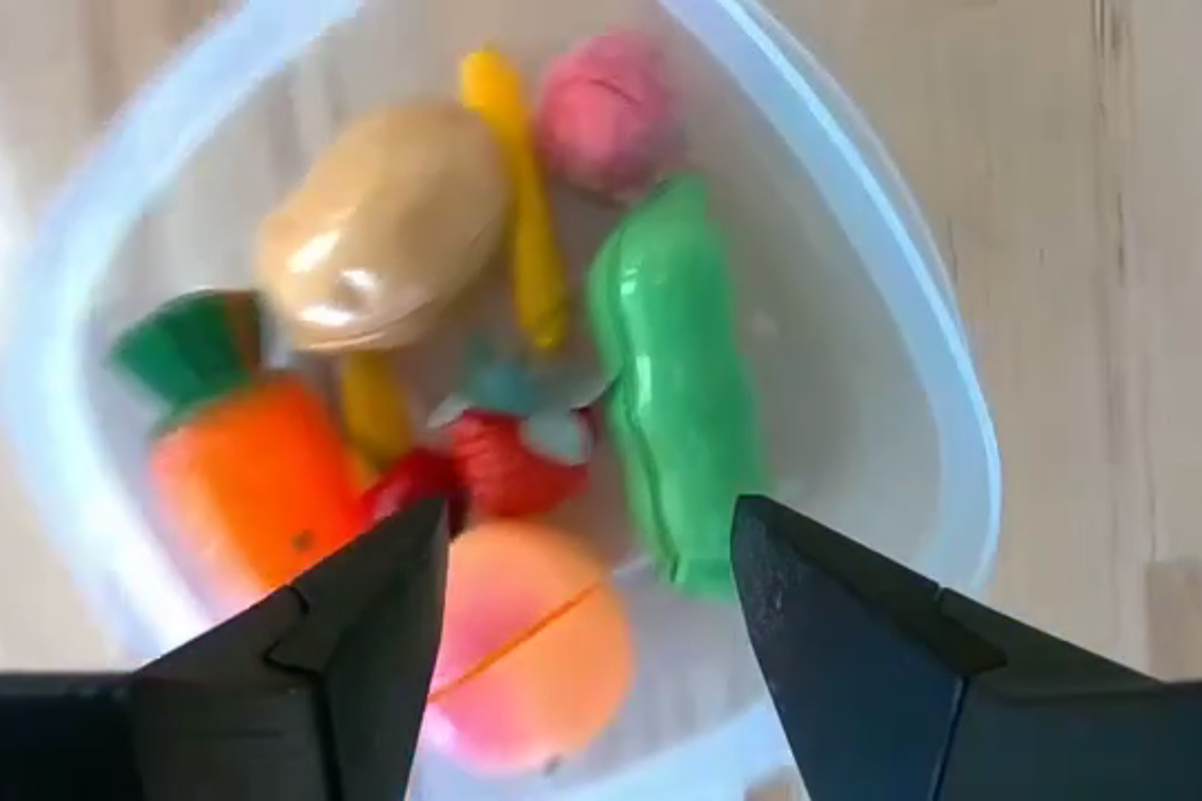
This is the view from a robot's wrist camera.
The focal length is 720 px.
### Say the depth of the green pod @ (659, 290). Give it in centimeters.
13.8 cm

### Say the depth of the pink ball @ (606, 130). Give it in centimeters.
14.5 cm

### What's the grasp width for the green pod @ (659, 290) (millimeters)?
27 mm

